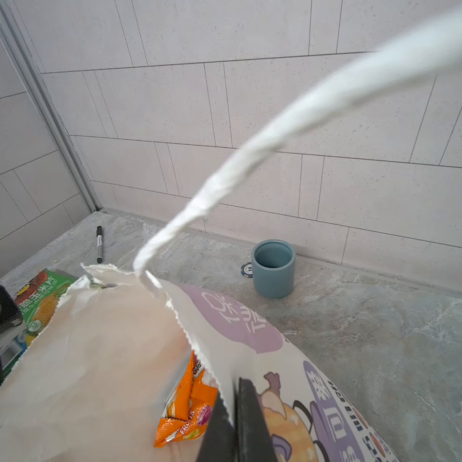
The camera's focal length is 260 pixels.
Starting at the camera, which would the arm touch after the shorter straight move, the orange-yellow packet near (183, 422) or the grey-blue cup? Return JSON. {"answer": "the orange-yellow packet"}
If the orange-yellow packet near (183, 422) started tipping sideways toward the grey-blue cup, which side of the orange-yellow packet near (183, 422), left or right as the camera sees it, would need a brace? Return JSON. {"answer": "right"}
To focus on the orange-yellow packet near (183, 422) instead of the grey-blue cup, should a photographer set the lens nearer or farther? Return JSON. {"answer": "nearer"}
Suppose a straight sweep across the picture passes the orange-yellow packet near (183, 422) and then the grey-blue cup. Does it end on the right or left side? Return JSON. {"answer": "right"}
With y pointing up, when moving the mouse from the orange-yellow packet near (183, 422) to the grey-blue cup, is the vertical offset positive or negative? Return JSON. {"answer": "positive"}
